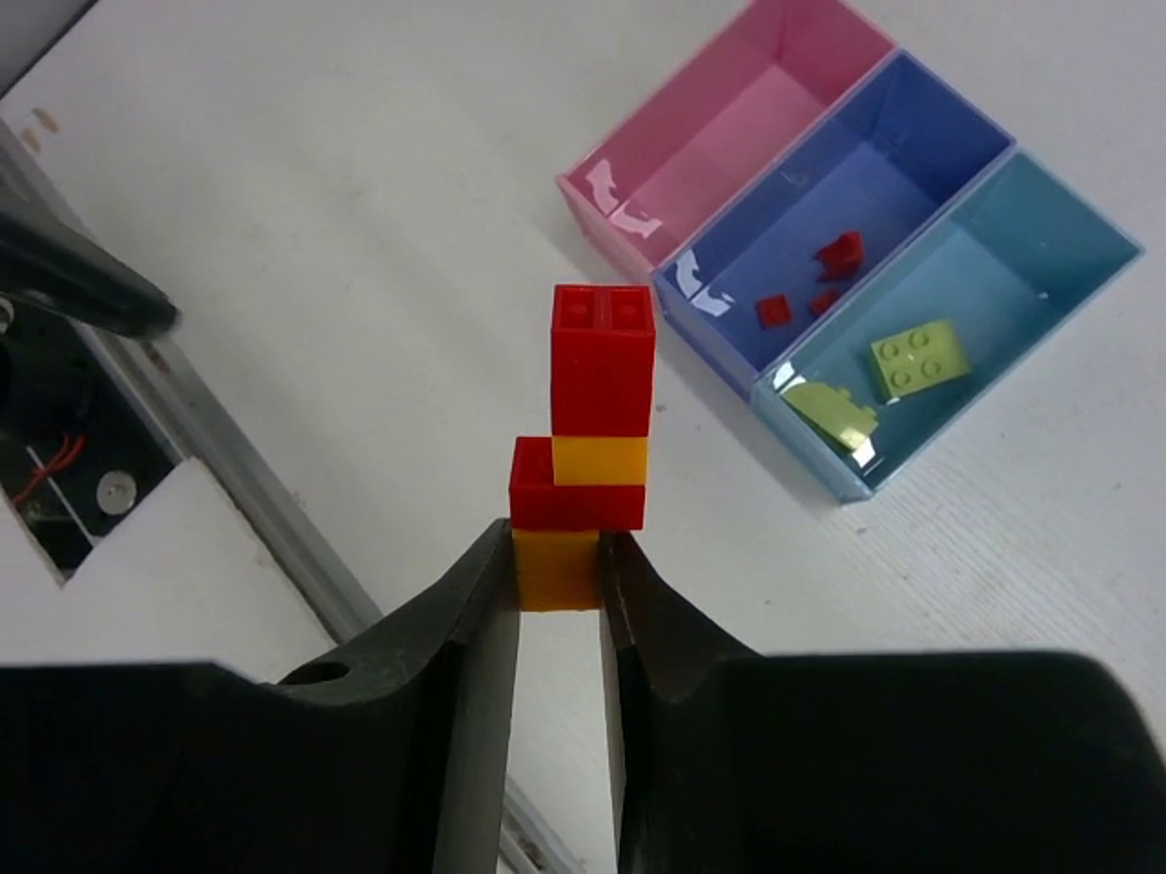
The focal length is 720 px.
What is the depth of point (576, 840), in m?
0.395
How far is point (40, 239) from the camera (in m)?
0.082
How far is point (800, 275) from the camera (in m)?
0.409
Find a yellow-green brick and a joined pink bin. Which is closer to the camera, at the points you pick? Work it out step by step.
Yellow-green brick: pixel (917, 355), depth: about 37.2 cm
Joined pink bin: pixel (729, 137), depth: about 43.0 cm
Compare the depths: 37.2 < 43.0
Answer: yellow-green brick
